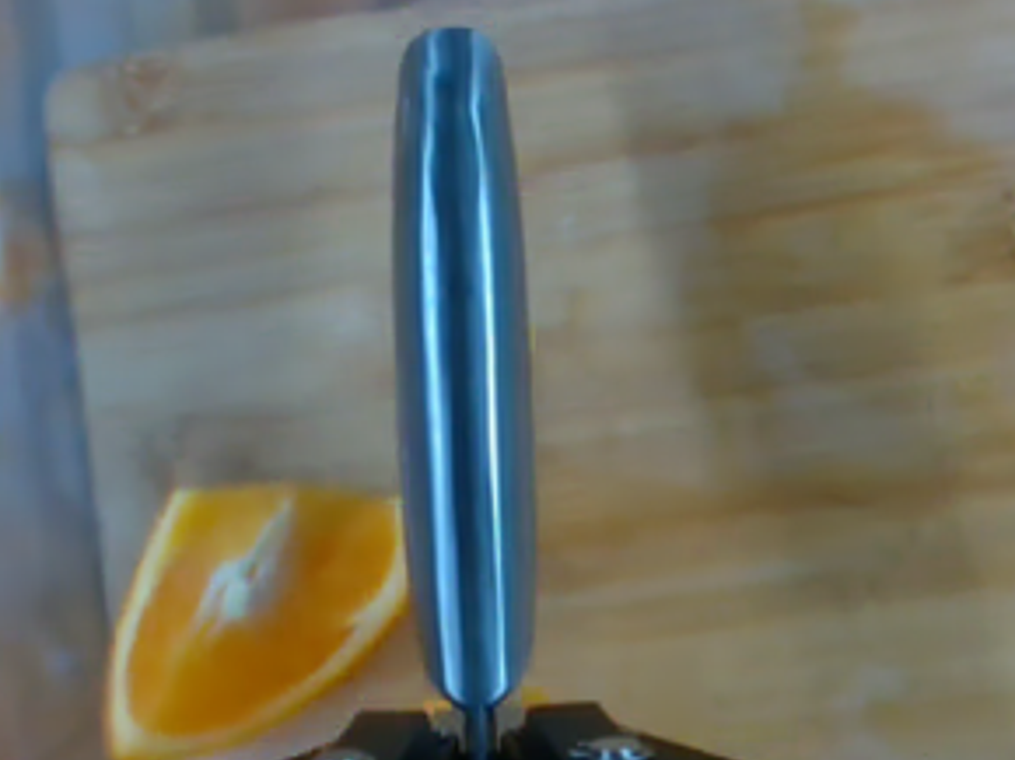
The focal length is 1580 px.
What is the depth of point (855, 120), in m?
0.329
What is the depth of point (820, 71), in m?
0.331
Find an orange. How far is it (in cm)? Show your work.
Position in the image: (274, 586)
Opposite edges: (117, 623), (390, 623)
Apparent size = 390 - 117 = 273 px
True size: about 5.1 cm
Distance from the camera = focal length * true size / apparent size = 1580 * 5.1 / 273 = 29.5 cm
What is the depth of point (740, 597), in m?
0.317
